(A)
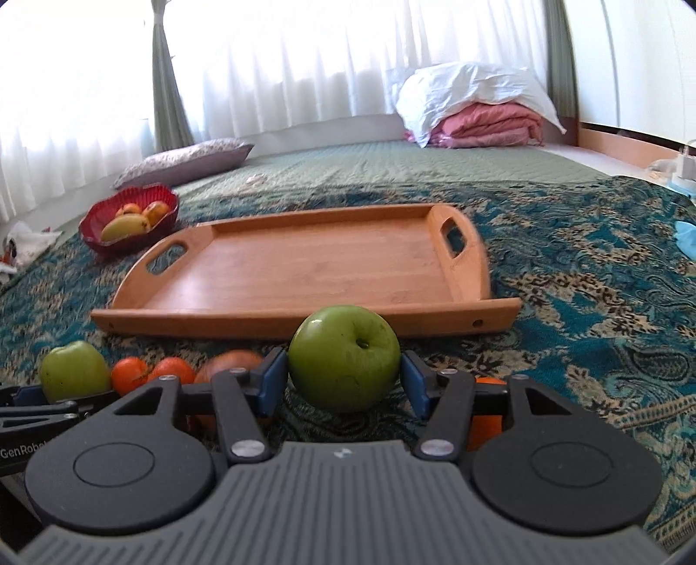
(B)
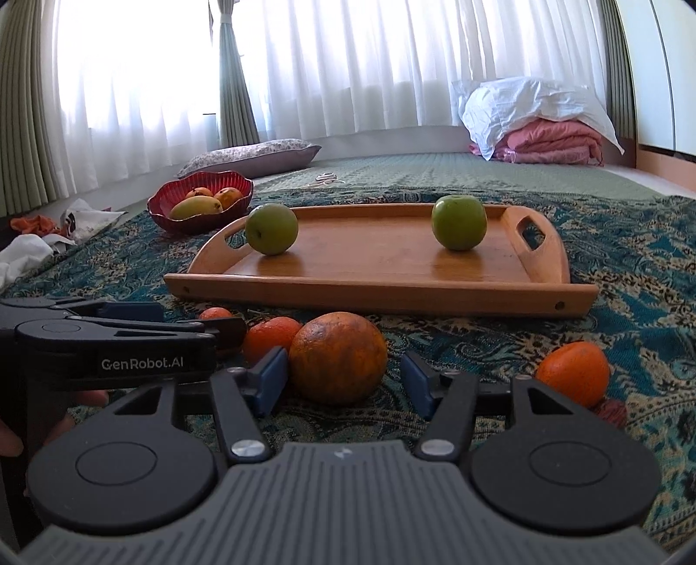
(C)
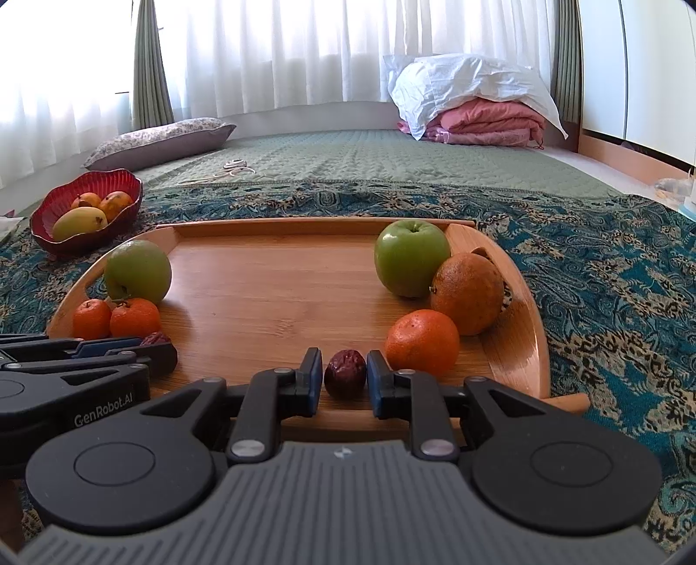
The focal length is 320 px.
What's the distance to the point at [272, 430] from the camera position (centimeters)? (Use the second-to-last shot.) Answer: 14.3
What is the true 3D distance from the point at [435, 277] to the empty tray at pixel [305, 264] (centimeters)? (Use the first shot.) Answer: 13.0
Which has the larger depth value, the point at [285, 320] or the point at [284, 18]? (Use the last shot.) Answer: point at [284, 18]
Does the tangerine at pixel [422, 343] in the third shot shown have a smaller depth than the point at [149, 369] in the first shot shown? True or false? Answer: true
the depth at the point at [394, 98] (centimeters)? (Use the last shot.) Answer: 128.9
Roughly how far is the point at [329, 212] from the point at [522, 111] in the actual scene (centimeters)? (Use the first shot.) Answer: 117.3
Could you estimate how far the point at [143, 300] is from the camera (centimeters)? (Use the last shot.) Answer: 19.8
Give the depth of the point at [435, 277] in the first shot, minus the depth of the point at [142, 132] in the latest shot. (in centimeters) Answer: -80.0
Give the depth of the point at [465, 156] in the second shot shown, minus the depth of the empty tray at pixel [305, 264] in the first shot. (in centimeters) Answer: 105.5
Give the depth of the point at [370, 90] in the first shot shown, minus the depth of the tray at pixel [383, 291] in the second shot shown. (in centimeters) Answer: 123.2
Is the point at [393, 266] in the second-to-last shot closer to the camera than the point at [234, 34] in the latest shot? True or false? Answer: true
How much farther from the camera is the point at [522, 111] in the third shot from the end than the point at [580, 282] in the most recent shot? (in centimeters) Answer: 82.2
